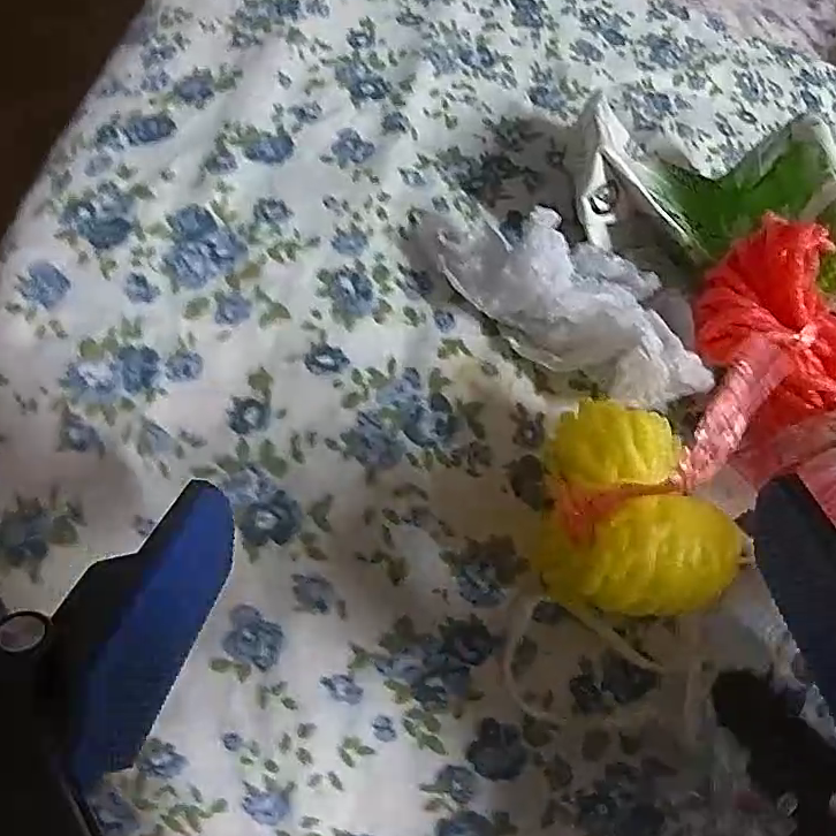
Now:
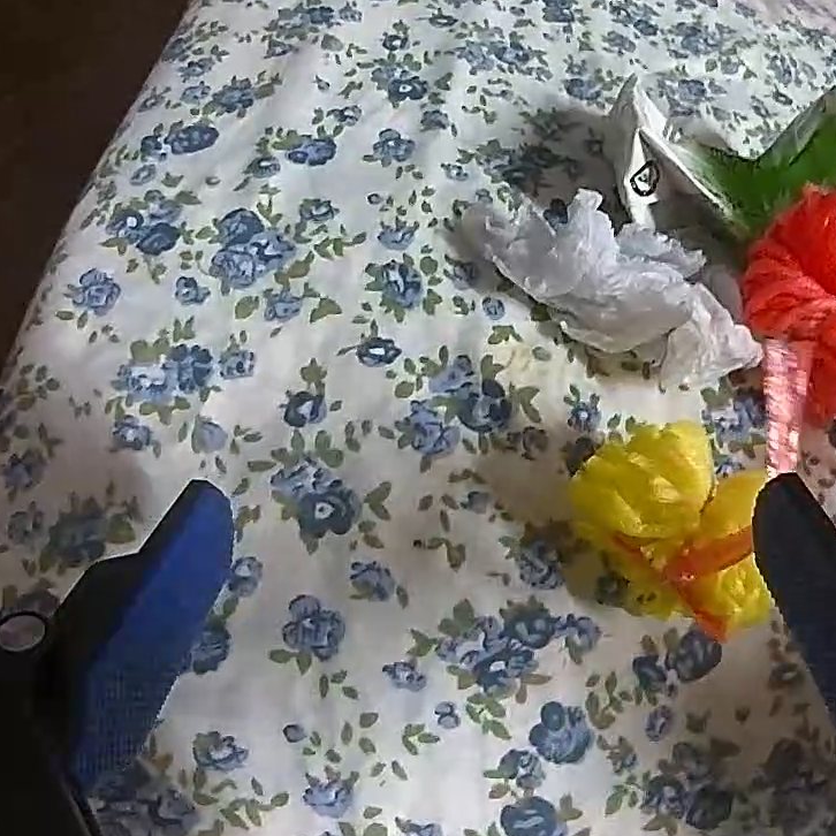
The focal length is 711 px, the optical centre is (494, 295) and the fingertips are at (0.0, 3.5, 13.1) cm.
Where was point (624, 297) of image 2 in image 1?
[576, 319]
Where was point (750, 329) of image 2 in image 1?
[700, 357]
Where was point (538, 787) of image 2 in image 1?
[473, 801]
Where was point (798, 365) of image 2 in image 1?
[747, 395]
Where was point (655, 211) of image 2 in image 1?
[612, 230]
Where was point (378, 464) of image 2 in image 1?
[321, 476]
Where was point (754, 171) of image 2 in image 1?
[715, 191]
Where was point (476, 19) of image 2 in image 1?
[443, 19]
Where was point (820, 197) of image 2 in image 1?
[780, 227]
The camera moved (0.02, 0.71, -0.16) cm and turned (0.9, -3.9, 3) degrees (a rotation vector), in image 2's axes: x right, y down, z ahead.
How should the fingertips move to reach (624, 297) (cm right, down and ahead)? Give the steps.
Same point in image 1: (576, 319)
Lens distortion: small
Without the rotation = (576, 319) rotated by (-0.9, 3.9, -3) degrees = (627, 325)
Shift in y = 325 − 297 = 28 px
Pixels from centre = 325 − 295 = 30 px
Depth = (focal length × move down − pixels from centre × move ahead) ÷ shift = (711 × 0.71 − 30 × (-0.16)) ÷ 28 = (504.81 − (-4.8)) ÷ 28 = 509.61 ÷ 28 = 18.2 cm
Right of the camera = (x − centre x) × depth ÷ focal length = (624 − 494) × 18.2 ÷ 711 = 3.3 cm
Down from the camera = (y − centre y) × depth ÷ focal length = (297 − 295) × 18.2 ÷ 711 = 0.1 cm
From the fingertips = (right, down, depth) − fingertips = (3.3, 0.1, 18.2) − (0.0, 3.5, 13.1) = (3.3, -3.4, 5.1) cm
Between the fingers? no
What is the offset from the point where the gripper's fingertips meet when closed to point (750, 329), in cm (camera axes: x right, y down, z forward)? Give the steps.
Same point in image 1: (700, 357)
Lens distortion: small
Without the rotation = (700, 357) rotated by (-0.9, 3.9, -3) degrees = (757, 357)
Shift in y = 357 − 329 = 28 px
Pixels from centre = 357 − 295 = 62 px
Depth = (focal length × move down − pixels from centre × move ahead) ÷ shift = (711 × 0.71 − 62 × (-0.16)) ÷ 28 = (504.81 − (-9.92)) ÷ 28 = 514.73 ÷ 28 = 18.4 cm
Right of the camera ≈ 6.9 cm
Down from the camera ≈ 0.9 cm
From the fingertips = (right, down, depth) − fingertips = (6.9, 0.9, 18.4) − (0.0, 3.5, 13.1) = (6.9, -2.6, 5.3) cm
Between the fingers? no
